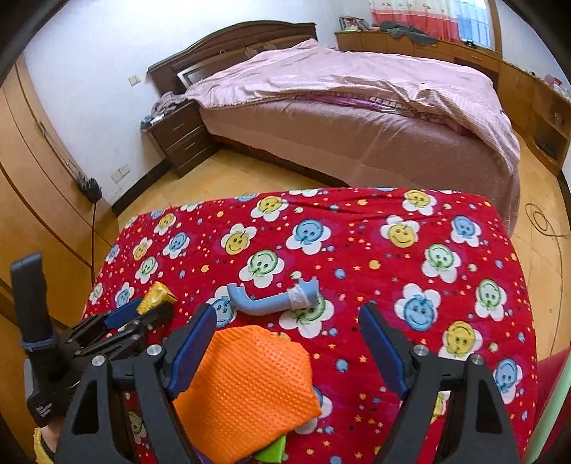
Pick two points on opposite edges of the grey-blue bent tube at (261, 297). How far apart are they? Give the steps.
True size ≈ 6.9 cm
Endpoints: (230, 300), (320, 294)
Size in the image = √((320 - 230)² + (300 - 294)²) = 90 px
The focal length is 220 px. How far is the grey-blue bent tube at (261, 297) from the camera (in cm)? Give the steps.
Depth = focal length · true size / size in the image = 220 · 6.9 / 90 = 16.9 cm
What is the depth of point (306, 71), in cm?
96.4
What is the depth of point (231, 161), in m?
1.472
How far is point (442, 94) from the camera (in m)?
0.386
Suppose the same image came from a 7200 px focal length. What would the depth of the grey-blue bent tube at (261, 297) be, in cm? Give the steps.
Depth = focal length · true size / size in the image = 7200 · 6.9 / 90 = 552.0 cm
